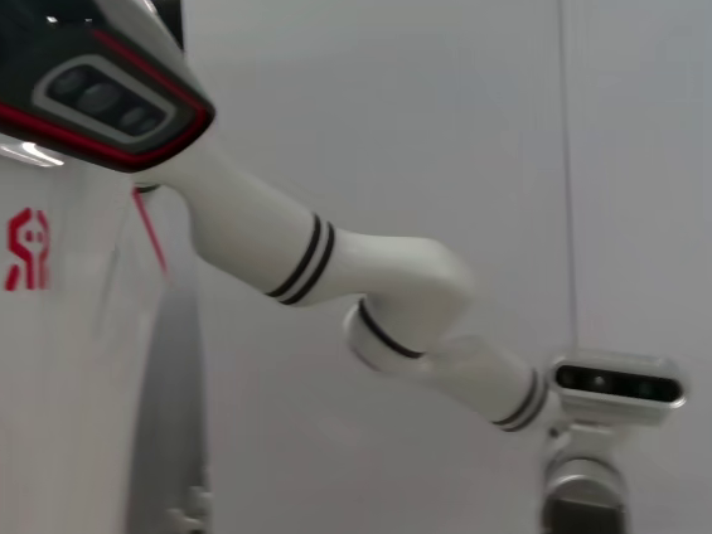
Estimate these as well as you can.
what is distance between the point at 4,213 and the point at 107,305
Use cm.
Answer:
around 10.4 cm
How far back from the lens is the point at 567,122, in cm?
Answer:
around 80.0 cm
If I'm looking through this camera, how far away is the point at 168,532, in cm?
Answer:
around 310.0 cm
Relative to the camera, is the point at 4,213 farther off than the point at 545,126? (yes/no)
Answer:
no
Distance, the point at 545,126 to the point at 567,122, in cm?
Answer:
around 2.3 cm
100 cm — is the point at 488,447 closer than that to the camera? (yes/no)
Answer:
yes
